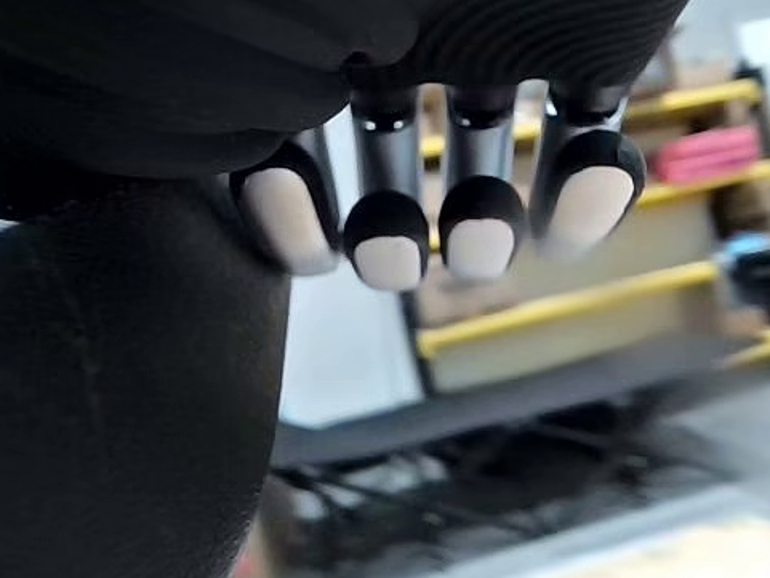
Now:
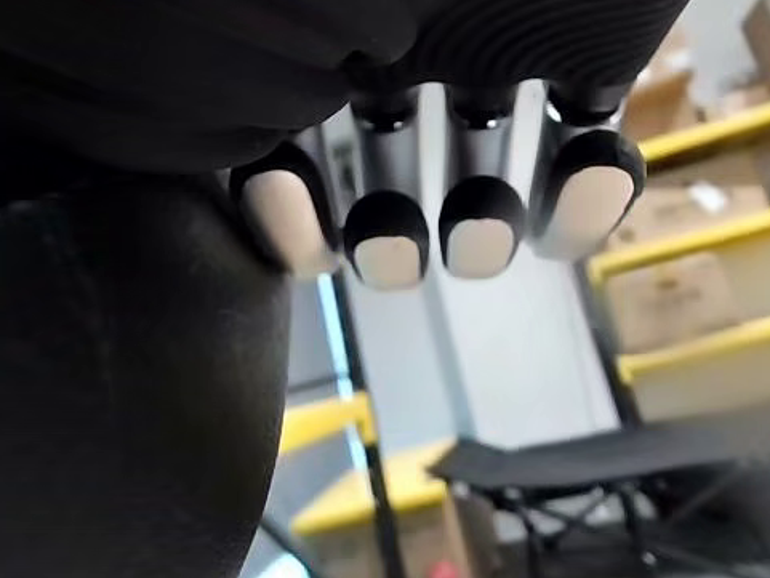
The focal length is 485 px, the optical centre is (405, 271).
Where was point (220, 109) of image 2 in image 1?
on the gripper
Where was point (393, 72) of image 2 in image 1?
on the gripper
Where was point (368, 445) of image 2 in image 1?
hidden
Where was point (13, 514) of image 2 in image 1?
on the gripper
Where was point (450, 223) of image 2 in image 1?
on the gripper
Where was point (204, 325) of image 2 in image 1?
on the gripper
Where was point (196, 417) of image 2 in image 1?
on the gripper
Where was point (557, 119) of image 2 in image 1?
on the gripper
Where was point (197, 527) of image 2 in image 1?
on the gripper
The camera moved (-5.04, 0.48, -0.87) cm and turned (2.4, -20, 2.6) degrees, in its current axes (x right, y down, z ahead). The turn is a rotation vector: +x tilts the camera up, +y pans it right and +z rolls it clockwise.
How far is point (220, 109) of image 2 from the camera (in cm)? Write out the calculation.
In image 1: it moves with the camera, so can't triangulate
Depth by eye ≈ 6.1 cm
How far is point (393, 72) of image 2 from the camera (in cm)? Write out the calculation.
In image 1: it moves with the camera, so can't triangulate
Depth by eye ≈ 8.5 cm
